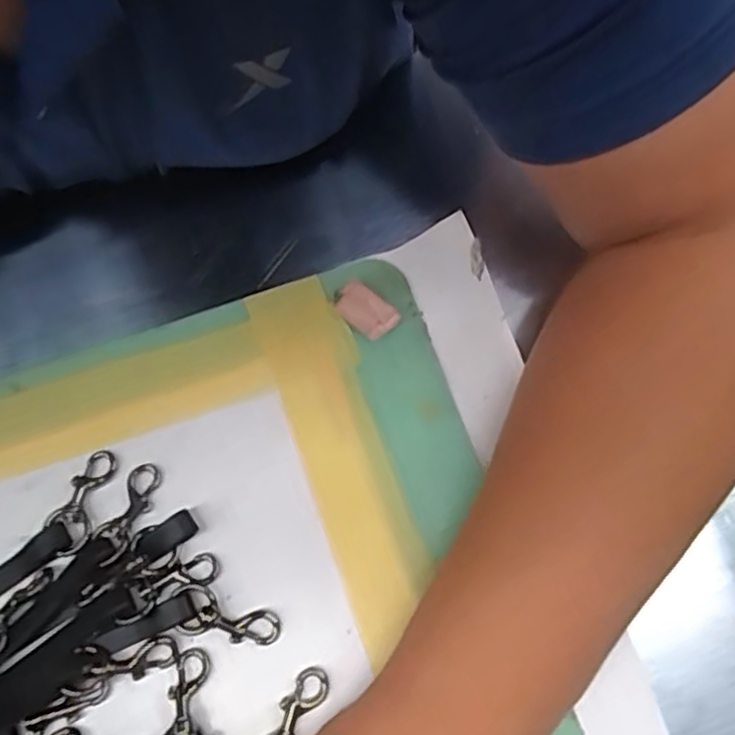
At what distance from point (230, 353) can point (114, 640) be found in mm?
143

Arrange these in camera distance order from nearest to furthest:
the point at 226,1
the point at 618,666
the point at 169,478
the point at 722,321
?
the point at 226,1 < the point at 722,321 < the point at 618,666 < the point at 169,478

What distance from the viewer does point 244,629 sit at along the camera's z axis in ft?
1.059

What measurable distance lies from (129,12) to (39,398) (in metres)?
0.191

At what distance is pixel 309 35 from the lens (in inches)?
10.43

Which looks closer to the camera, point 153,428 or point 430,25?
point 430,25

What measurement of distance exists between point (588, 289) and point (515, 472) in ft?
0.282

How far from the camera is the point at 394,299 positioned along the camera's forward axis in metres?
0.364

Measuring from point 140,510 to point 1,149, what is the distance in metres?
0.170

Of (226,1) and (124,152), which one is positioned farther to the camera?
(124,152)

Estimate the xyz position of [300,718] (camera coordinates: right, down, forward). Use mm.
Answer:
(-29, 155, 313)

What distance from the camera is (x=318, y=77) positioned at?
11.35 inches

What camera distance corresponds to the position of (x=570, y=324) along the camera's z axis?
1.033 feet

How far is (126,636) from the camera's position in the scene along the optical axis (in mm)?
321

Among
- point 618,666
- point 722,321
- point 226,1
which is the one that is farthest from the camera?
point 618,666

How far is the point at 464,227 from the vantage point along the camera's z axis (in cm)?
35.8

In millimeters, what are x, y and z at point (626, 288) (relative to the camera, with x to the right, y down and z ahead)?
(109, -33, 299)

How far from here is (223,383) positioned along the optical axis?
357 mm

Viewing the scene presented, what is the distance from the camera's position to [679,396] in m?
0.290

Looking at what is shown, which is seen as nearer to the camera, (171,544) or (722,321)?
(722,321)

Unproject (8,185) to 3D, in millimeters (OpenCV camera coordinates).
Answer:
(-165, -84, 327)

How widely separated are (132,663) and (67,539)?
6.5cm

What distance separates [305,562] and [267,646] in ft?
0.132
